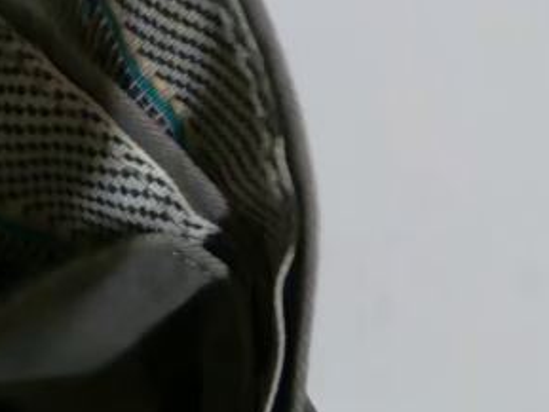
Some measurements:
Give me the difference in range between the spot at pixel <388, 399> and the spot at pixel <422, 137>, the first being farther. I need it in centimetres.
Answer: 5.7
Point to a pale wall. Don't guess: give absent if it isn't shown.
Answer: <521, 131>
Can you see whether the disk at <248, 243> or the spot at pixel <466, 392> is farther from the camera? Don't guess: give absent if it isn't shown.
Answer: absent
